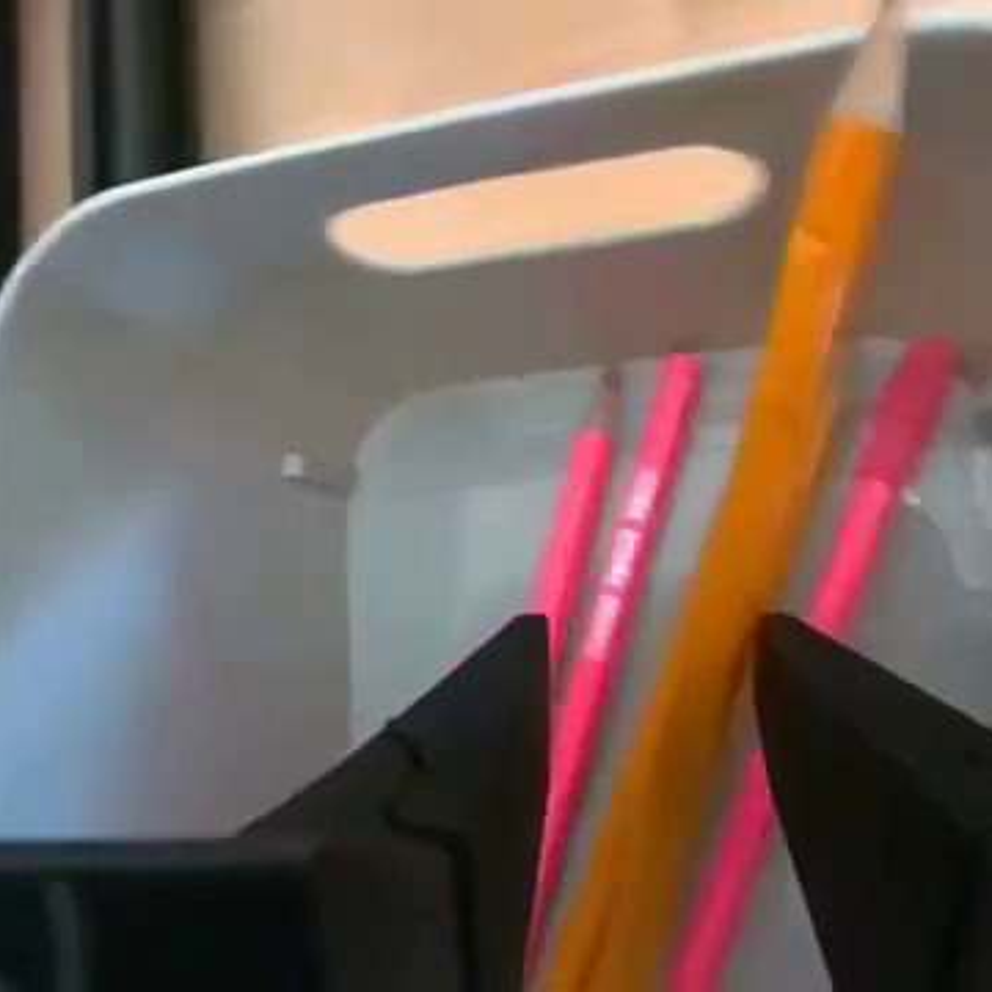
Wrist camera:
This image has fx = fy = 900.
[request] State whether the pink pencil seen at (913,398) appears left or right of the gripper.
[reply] right
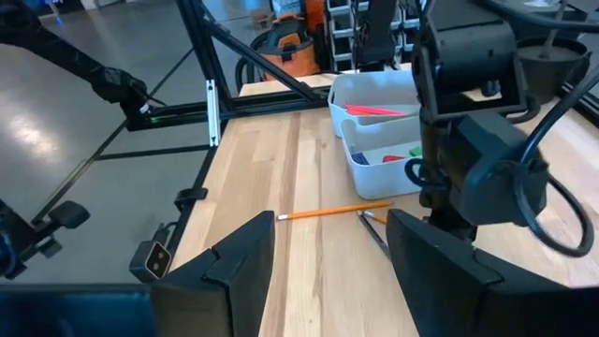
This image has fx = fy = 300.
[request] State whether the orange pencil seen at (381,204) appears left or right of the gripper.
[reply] right
